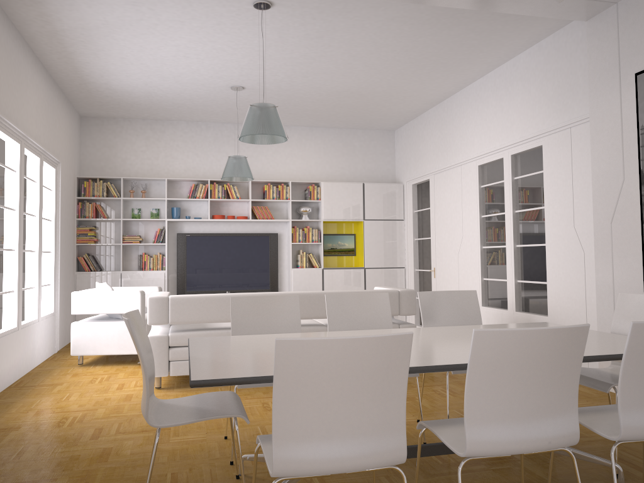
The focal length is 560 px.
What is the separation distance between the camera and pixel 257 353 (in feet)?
8.92

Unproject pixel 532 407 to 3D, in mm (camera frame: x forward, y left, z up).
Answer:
(2044, -774, -653)

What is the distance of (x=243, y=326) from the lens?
3.72m

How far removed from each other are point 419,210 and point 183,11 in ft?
17.2

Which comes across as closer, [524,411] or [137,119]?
[524,411]

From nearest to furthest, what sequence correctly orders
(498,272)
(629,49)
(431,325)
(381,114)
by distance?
(431,325), (629,49), (498,272), (381,114)

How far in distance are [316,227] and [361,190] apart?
1022 millimetres

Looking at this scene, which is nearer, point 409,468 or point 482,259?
point 409,468

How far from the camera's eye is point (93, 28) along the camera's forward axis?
5.57 metres

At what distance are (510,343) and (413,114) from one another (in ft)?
24.6

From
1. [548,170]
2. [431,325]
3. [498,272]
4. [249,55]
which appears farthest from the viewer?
[498,272]

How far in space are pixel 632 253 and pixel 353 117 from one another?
17.9 feet

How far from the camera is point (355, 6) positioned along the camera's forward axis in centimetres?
515

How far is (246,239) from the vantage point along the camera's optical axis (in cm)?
932

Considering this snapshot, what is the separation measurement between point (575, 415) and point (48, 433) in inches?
133

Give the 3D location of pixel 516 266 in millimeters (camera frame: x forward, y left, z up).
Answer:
(6534, -2281, -428)

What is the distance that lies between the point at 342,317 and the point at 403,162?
6.33m

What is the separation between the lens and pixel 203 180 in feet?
29.9

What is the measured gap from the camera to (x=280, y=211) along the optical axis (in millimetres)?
9563

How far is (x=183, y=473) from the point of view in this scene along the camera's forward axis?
121 inches

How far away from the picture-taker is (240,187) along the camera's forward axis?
942 centimetres

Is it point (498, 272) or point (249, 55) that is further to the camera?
point (498, 272)

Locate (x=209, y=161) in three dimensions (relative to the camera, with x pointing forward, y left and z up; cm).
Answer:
(940, 190, 116)
